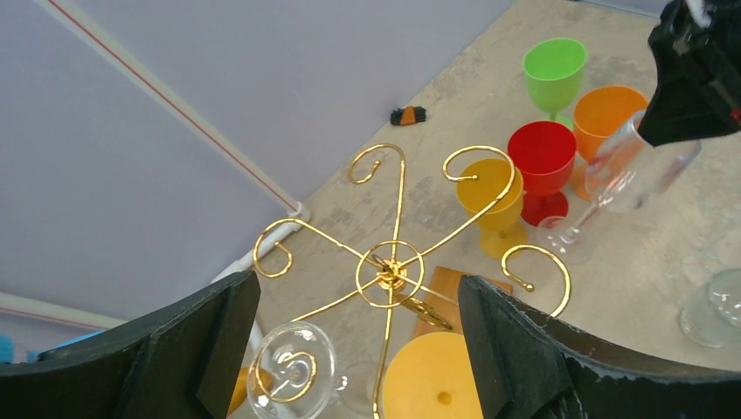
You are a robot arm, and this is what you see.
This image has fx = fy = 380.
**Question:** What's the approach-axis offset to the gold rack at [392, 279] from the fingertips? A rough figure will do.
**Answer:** The gold rack is 0.08 m ahead.

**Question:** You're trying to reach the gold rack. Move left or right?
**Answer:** Going by the photo, right.

